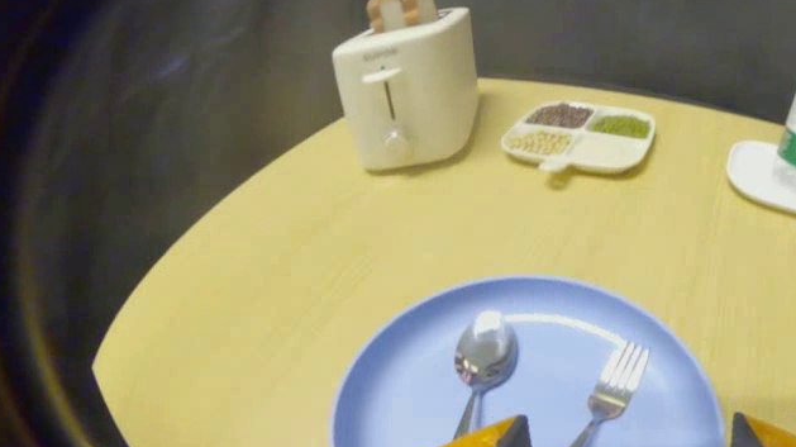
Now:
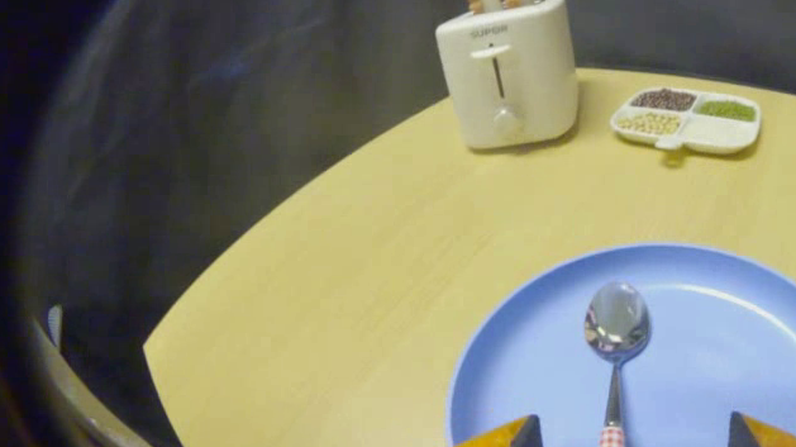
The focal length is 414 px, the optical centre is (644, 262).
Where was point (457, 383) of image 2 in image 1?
[338, 409]
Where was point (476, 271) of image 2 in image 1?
[363, 298]
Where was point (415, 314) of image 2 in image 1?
[311, 341]
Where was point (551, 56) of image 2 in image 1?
[444, 75]
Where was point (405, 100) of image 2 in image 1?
[313, 114]
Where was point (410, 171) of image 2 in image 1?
[313, 191]
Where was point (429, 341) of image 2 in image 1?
[323, 367]
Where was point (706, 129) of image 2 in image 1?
[595, 148]
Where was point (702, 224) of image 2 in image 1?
[578, 249]
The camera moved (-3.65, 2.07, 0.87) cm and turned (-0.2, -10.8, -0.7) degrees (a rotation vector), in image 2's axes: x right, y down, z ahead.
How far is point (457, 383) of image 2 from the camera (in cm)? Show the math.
In image 1: (338, 409)
Lens distortion: too large to triangulate
Depth ≈ 17.8 cm
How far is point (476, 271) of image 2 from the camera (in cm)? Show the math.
In image 1: (363, 298)
Lens distortion: too large to triangulate
Depth ≈ 28.9 cm
